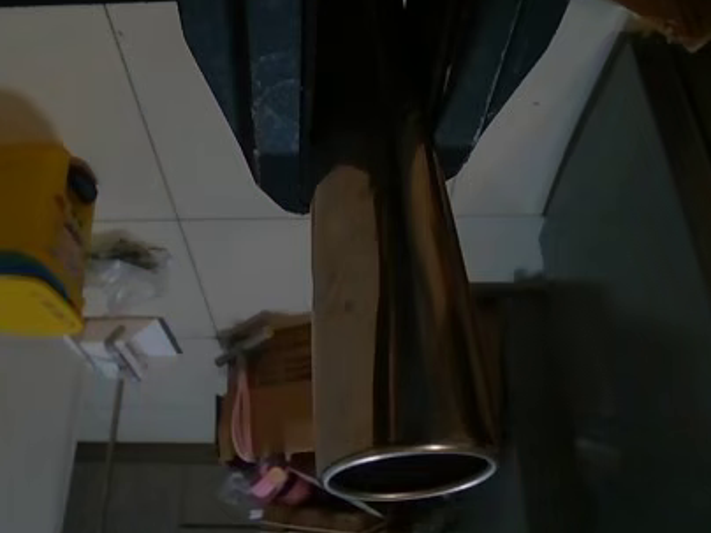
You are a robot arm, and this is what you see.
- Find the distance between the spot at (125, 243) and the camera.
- 124.0 centimeters
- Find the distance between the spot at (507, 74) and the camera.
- 7.8 centimeters
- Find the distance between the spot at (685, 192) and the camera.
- 78.2 centimeters
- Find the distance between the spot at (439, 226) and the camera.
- 7.6 centimeters
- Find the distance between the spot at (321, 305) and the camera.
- 7.5 centimeters
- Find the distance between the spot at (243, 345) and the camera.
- 149.6 centimeters
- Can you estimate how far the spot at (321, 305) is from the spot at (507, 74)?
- 3.2 centimeters
